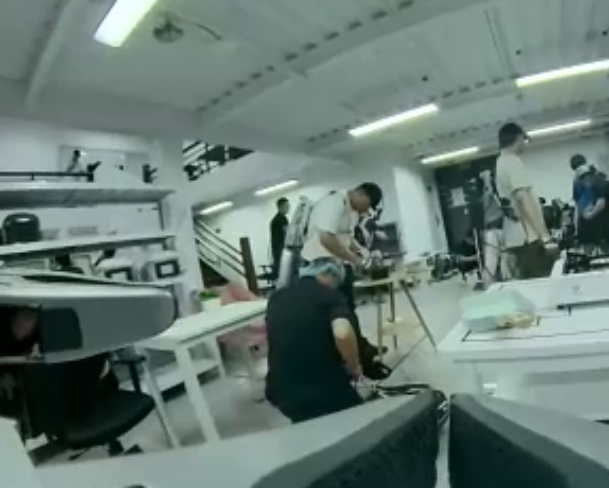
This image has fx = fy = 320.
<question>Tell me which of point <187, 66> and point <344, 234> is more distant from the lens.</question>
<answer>Point <187, 66> is further away.</answer>
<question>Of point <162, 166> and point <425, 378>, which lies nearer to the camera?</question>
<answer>Should be point <425, 378>.</answer>
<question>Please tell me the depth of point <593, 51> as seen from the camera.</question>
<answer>Its depth is about 2.47 meters.</answer>
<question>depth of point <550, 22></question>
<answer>It's about 2.18 meters away.</answer>
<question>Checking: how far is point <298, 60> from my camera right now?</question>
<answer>That's 3.11 meters.</answer>
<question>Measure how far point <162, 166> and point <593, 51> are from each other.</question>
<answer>That's roughly 5.45 meters.</answer>
